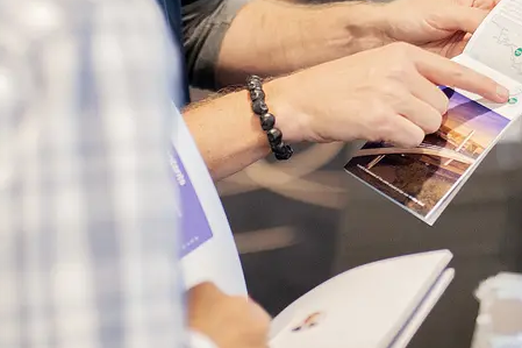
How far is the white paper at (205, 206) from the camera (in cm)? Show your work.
Edges: (179, 115), (220, 289)
Real size ≈ 15.2 cm
Size in pixels = sqrt((220 - 179)^2 + (289 - 115)^2) = 179 px
Focal length ≈ 910 px
Depth = focal length * real size / size in pixels = 910 * 15.2 / 179 = 77.3 cm
